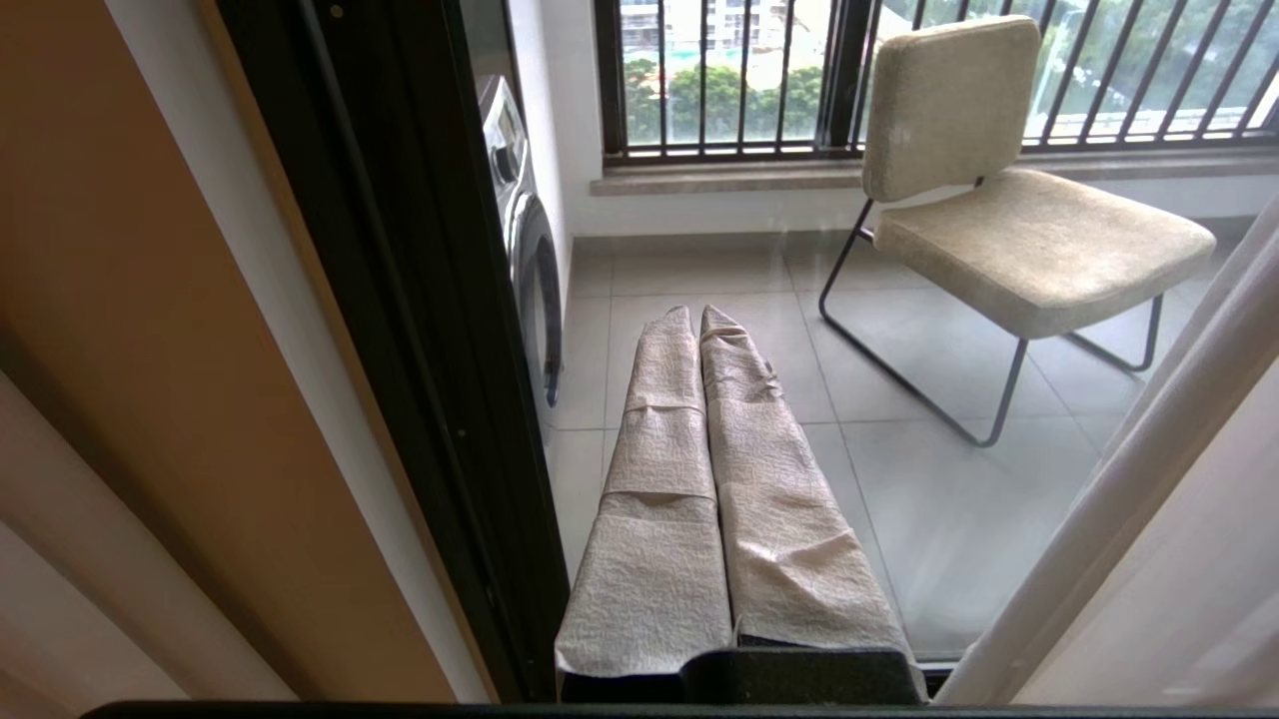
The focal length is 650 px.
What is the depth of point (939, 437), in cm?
160.4
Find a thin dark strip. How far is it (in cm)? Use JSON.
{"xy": [1187, 76], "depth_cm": 199.5}
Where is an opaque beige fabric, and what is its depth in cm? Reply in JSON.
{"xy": [1054, 253], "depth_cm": 148.9}
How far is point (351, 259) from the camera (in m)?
0.482
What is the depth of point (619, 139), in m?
2.127
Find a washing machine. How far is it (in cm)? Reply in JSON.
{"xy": [526, 226], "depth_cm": 110.3}
